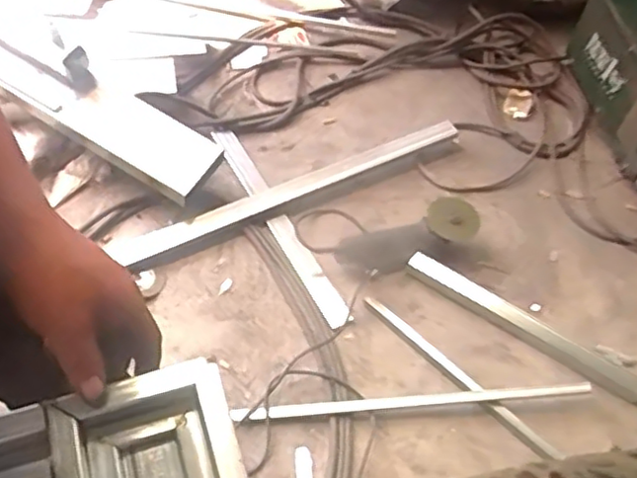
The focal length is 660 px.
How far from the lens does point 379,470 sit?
1.215 m

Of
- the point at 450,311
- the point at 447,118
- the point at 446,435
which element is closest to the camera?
the point at 446,435

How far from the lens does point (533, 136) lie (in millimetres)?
1813

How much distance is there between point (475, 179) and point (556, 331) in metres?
0.422

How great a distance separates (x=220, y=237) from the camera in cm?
150.1

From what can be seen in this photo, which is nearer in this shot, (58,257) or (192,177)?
(58,257)

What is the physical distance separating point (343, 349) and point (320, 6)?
1190 mm

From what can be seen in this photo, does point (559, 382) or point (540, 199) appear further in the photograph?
point (540, 199)

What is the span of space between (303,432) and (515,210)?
74.9 centimetres

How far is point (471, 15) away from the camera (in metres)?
1.927

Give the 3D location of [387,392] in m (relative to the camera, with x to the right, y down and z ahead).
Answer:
(0.134, 0.298, 1.302)

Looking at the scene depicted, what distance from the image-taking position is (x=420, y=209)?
1.578m

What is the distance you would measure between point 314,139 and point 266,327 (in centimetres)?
54.0

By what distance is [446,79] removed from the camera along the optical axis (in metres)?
1.860

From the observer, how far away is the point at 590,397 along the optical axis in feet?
4.381

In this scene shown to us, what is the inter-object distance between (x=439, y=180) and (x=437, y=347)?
47.1 centimetres

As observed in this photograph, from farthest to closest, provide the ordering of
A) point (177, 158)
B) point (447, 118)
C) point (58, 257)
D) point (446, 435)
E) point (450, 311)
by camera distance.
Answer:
point (447, 118) > point (177, 158) > point (450, 311) > point (446, 435) > point (58, 257)

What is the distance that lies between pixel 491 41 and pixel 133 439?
66.51 inches

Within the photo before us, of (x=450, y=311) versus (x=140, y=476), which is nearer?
(x=140, y=476)

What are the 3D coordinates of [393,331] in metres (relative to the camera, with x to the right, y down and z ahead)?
(0.155, 0.191, 1.386)

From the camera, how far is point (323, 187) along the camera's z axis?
1.599 metres

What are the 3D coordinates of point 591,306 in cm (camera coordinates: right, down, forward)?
(58.0, 14.4, 145.1)

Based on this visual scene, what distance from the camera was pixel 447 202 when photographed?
1524 millimetres
